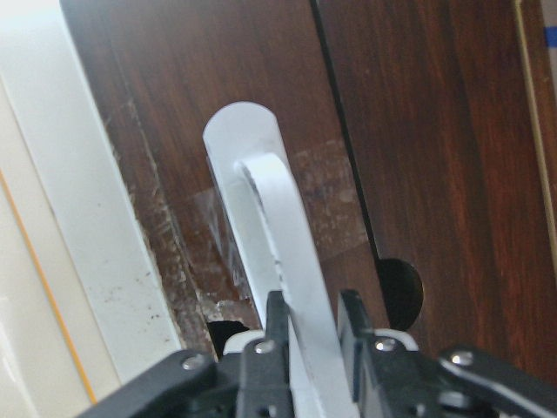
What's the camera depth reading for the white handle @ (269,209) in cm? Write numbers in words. thirteen centimetres
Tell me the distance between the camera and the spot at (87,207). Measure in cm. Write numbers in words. fifteen centimetres
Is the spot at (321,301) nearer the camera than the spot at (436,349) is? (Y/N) Y
